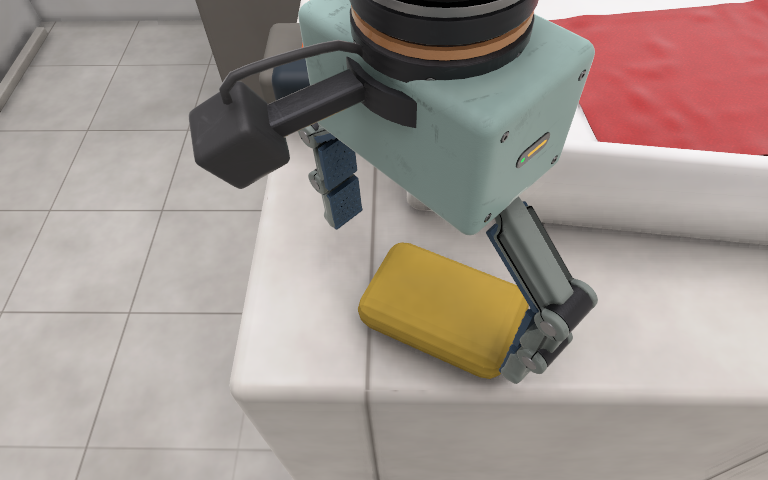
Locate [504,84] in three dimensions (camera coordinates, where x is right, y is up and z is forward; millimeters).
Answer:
(38, 49, 173)

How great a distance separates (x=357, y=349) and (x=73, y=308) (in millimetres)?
1154

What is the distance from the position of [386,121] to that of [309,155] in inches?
10.24

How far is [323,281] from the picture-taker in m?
0.382

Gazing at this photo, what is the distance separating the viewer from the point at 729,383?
0.334 meters

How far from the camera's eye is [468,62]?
17.1 centimetres

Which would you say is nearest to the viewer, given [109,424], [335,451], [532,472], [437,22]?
[437,22]

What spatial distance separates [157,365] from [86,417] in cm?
16.3

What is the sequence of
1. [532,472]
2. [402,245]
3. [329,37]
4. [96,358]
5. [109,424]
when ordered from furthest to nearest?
[96,358], [109,424], [532,472], [402,245], [329,37]

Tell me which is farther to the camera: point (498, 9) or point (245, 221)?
point (245, 221)

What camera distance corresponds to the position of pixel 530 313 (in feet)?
0.808

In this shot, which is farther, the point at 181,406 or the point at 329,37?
the point at 181,406

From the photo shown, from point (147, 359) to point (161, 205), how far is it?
1.430 feet

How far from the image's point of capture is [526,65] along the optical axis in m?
0.178

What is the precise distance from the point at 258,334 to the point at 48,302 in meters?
1.156

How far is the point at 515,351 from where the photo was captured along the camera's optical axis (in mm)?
279

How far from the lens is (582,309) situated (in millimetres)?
237

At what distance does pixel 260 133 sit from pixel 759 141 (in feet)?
1.395

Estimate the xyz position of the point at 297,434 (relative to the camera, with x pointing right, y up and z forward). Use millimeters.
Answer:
(-64, -143, 401)

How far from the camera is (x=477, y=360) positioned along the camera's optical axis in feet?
1.053

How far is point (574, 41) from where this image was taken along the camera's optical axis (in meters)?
0.185

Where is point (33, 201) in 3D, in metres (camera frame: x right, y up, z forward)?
(-0.934, 0.103, 1.454)

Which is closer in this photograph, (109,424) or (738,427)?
(738,427)
